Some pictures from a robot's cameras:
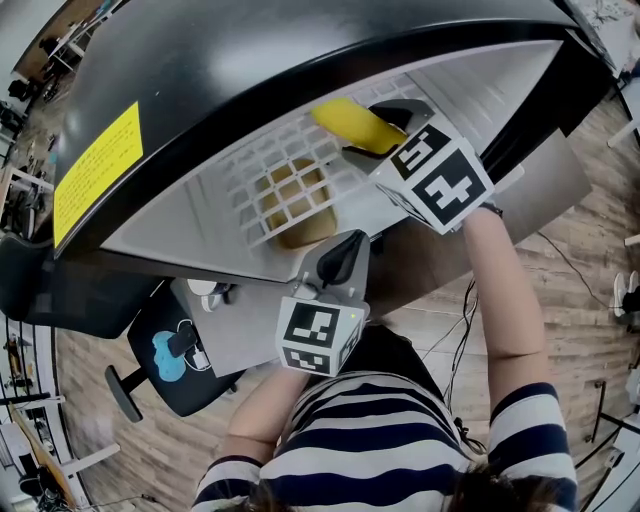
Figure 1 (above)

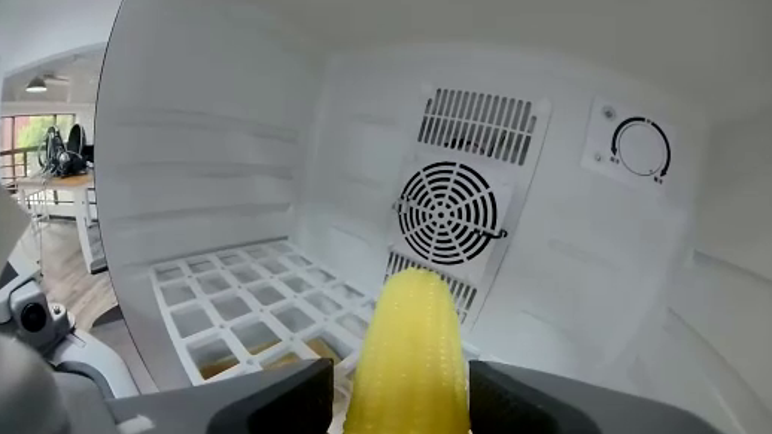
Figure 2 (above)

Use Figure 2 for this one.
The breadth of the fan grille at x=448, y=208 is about 8.0 cm.
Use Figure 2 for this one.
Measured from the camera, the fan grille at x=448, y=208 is 16.8 cm away.
